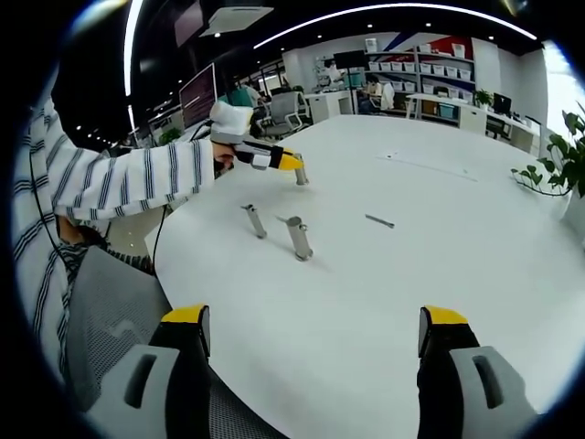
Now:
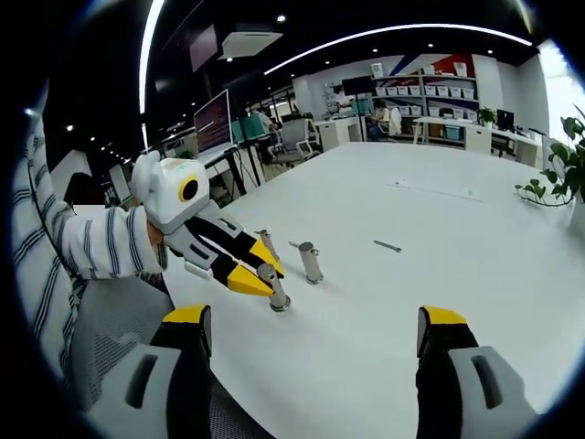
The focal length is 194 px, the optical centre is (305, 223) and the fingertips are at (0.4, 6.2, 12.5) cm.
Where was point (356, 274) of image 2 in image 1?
[347, 250]
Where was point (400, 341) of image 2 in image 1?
[395, 321]
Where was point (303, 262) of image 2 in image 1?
[292, 237]
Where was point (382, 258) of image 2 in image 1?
[373, 233]
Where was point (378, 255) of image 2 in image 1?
[369, 230]
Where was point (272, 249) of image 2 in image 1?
[259, 224]
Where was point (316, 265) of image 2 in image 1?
[305, 241]
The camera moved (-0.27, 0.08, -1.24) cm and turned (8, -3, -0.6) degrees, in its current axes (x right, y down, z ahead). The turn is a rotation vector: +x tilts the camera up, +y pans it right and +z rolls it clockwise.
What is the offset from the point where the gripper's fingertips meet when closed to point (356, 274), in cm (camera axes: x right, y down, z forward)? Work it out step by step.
In image 1: (347, 250)
Lens distortion: small
Without the rotation = (347, 250) rotated by (-8, 3, 0.6) degrees = (359, 279)
Disparity in y = 279 − 274 = 5 px, too small to triangulate
Depth by eye ≈ 27.2 cm
Right of the camera ≈ 7.6 cm
Down from the camera ≈ 7.5 cm
From the fingertips = (right, down, depth) − fingertips = (7.6, 7.5, 27.2) − (0.4, 6.2, 12.5) = (7.2, 1.3, 14.7) cm
Between the fingers? no
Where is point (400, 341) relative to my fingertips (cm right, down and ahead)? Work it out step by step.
In image 1: (395, 321)
Lens distortion: too large to triangulate
Depth by eye ≈ 16.8 cm
Right of the camera ≈ 10.7 cm
Down from the camera ≈ 13.1 cm
From the fingertips = (right, down, depth) − fingertips = (10.7, 13.1, 16.8) − (0.4, 6.2, 12.5) = (10.3, 6.9, 4.3) cm
Between the fingers? no
